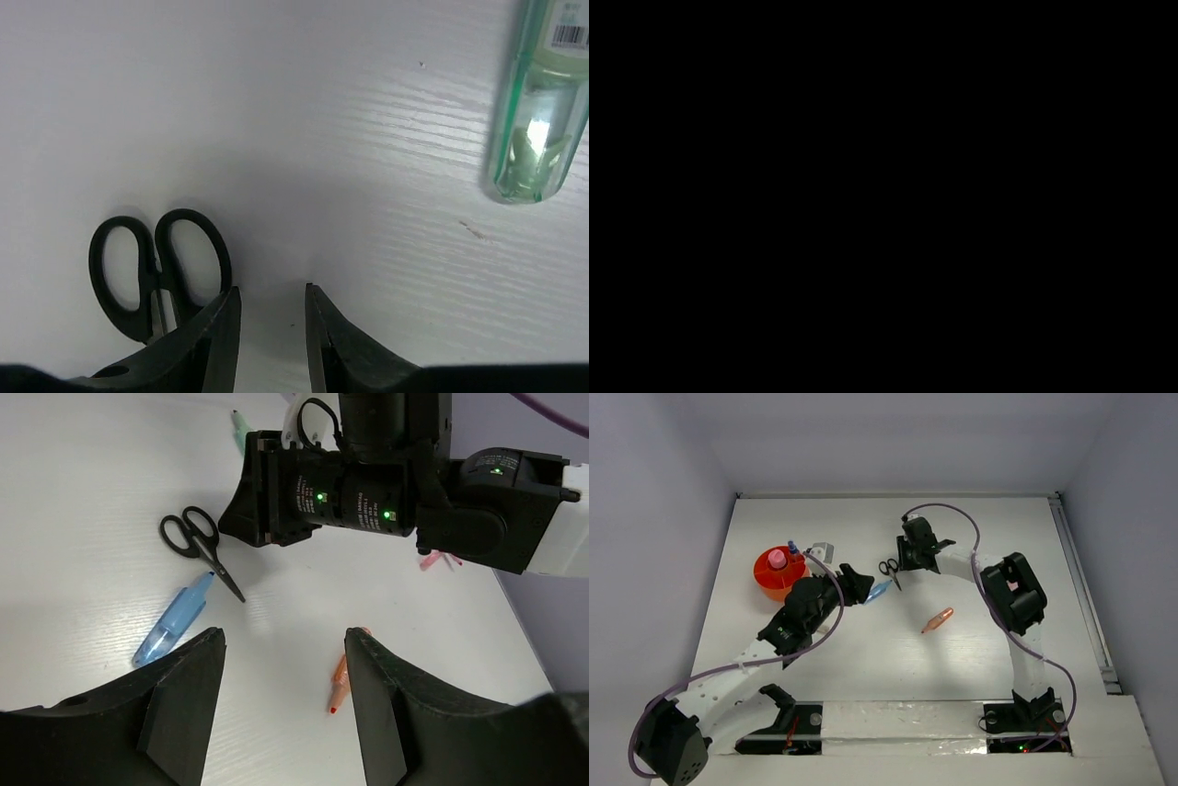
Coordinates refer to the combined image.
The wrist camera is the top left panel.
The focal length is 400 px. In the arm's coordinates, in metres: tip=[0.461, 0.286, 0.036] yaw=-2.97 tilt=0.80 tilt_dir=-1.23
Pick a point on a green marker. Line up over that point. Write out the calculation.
Green marker: at (537, 96)
Spot straight below the gripper: (272, 295)
Gap right in the image: about 0.086 m
Gap up in the image: about 0.065 m
Image right, in the arm's axes = (cos(yaw), sin(yaw)) = (cos(-2.97), sin(-2.97)) = (-0.985, -0.171)
Image up, in the arm's axes = (-sin(yaw), cos(yaw)) = (0.171, -0.985)
Move = gap right * image right + gap up * image up = 0.086 * (-0.985, -0.171) + 0.065 * (0.171, -0.985) = (-0.074, -0.079) m
Target = tip + move = (0.461, 0.286) + (-0.074, -0.079) = (0.387, 0.207) m
Length of the move = sqrt((-0.074)^2 + (-0.079)^2) = 0.108 m
Lined up before moving (within 0.02 m)? 0.108 >= 0.02, so no
